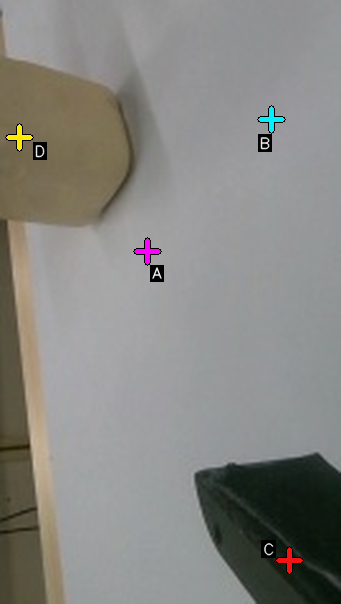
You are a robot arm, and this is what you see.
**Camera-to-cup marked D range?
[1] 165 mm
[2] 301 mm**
2

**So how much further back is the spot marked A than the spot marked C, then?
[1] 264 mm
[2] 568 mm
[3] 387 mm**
1

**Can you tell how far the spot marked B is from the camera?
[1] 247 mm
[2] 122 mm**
1

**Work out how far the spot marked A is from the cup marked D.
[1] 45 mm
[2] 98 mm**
2

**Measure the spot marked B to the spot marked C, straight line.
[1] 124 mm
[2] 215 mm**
2

